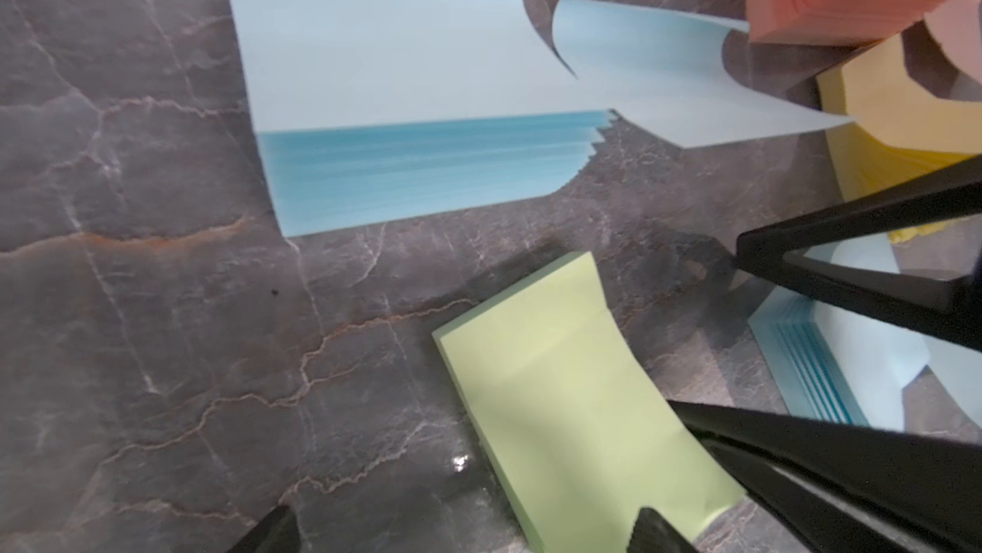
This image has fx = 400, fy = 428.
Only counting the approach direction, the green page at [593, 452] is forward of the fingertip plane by 1.6 cm.
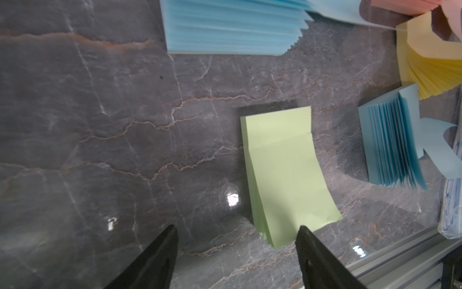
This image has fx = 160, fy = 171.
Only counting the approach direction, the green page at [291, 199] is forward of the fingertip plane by 1.5 cm.
